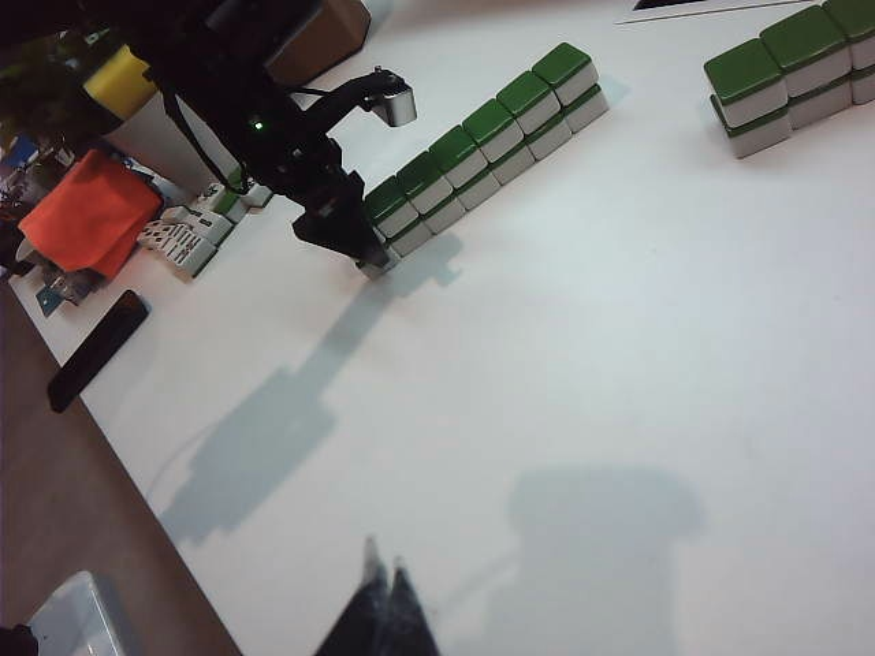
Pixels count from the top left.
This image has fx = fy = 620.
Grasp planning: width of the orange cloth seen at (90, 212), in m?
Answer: 0.163 meters.
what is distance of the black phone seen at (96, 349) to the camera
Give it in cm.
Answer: 73.8 centimeters.
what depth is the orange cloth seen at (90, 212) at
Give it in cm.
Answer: 84.5 centimeters.
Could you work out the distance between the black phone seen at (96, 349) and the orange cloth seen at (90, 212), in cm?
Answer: 22.1 centimeters.
